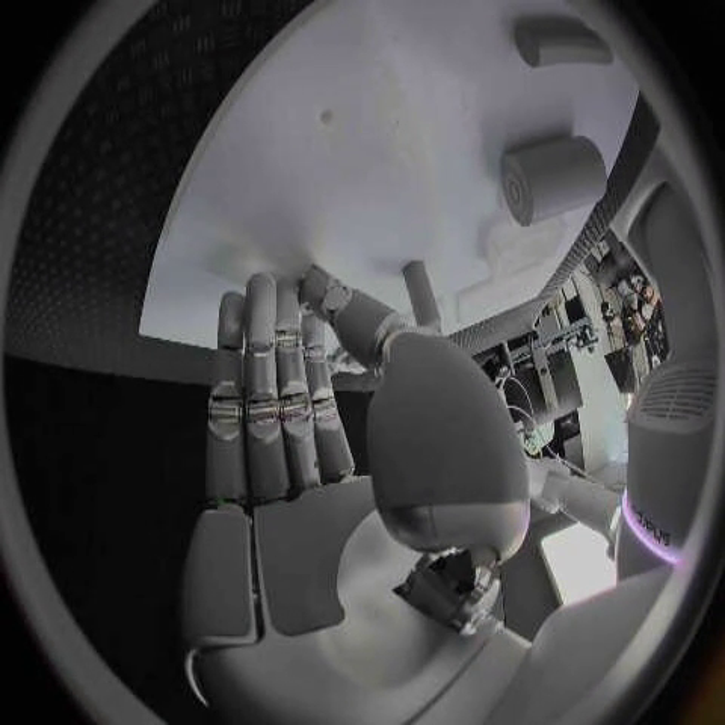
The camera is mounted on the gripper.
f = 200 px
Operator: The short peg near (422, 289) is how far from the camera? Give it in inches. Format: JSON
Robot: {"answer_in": 4.8}
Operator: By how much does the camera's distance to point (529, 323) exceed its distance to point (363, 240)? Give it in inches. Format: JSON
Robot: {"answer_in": 14.5}
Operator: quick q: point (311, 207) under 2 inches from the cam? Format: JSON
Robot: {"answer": false}
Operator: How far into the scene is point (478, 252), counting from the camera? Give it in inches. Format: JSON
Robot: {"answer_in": 5.7}
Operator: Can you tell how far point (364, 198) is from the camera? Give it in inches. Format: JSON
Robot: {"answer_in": 3.4}
